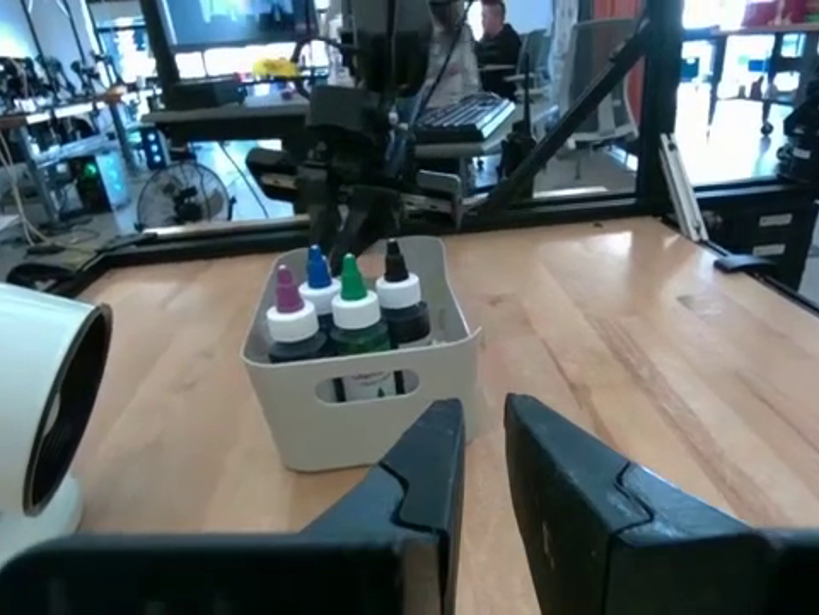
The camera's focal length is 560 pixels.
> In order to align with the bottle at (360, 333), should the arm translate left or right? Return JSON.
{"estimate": "left"}
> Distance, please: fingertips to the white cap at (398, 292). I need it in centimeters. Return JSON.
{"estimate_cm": 23.1}
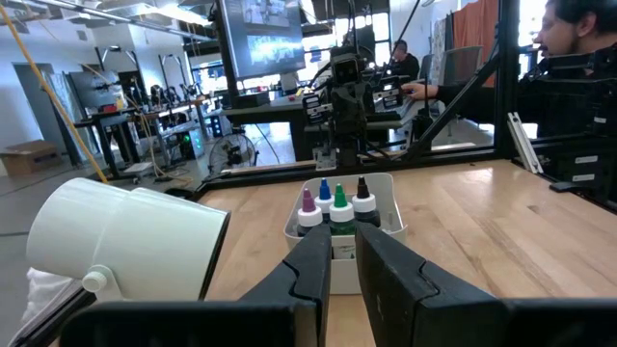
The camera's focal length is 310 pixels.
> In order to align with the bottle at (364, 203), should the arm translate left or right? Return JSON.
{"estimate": "right"}
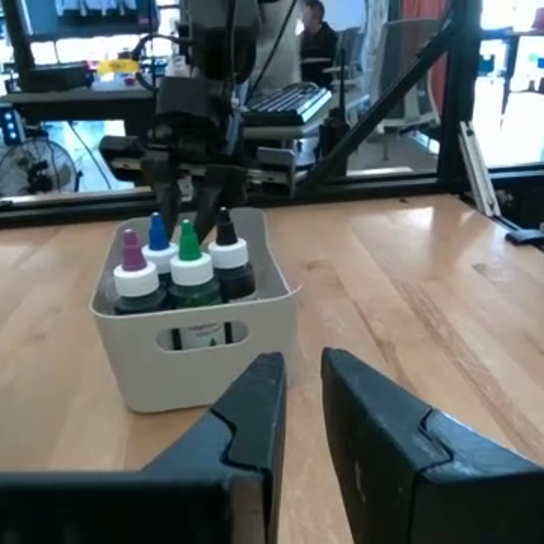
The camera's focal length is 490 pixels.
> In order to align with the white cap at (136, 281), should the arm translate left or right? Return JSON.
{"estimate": "left"}
